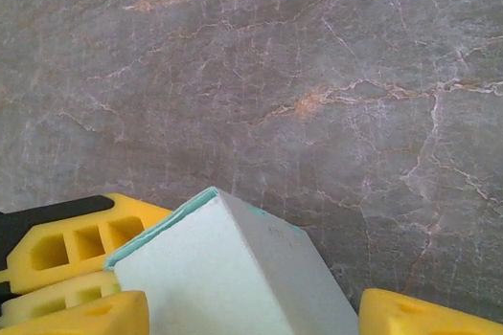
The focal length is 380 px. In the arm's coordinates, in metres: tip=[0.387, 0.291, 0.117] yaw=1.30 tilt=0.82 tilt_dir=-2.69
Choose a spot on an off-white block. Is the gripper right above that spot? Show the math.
Off-white block: at (253, 320)
Where the gripper would land: (253, 307)
Offset right in the picture ≈ 0.001 m
Offset up in the picture ≈ -0.002 m
Picture right, in the arm's axes = (cos(yaw), sin(yaw)) = (cos(1.30), sin(1.30)) = (0.267, 0.964)
Picture up, in the arm's axes = (-sin(yaw), cos(yaw)) = (-0.964, 0.267)
Move = offset right · picture right + offset up · picture up = 0.001 · (0.267, 0.964) + (-0.002) · (-0.964, 0.267) = (0.002, 0.000) m
New position = tip + move = (0.387, 0.291) + (0.002, 0.000) = (0.389, 0.291) m
Distance to move = √(0.002² + 0.000²) = 0.002 m
Lined up (within 0.02 m)? 0.002 < 0.02, so yes
